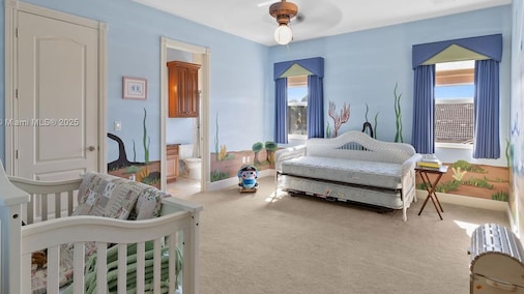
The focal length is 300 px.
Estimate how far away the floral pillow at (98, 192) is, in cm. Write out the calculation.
Opposite edges: (101, 173), (92, 215)
Actual size ≈ 24.9 cm
Apparent size = √((101 - 92)² + (215 - 173)²) = 43 px
Depth = focal length × actual size / apparent size = 300 × 24.9 / 43 = 173.7 cm
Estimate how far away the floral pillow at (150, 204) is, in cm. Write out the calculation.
Opposite edges: (151, 186), (139, 220)
Actual size ≈ 18.0 cm
Apparent size = √((151 - 139)² + (220 - 186)²) = 36 px
Depth = focal length × actual size / apparent size = 300 × 18.0 / 36 = 150.0 cm
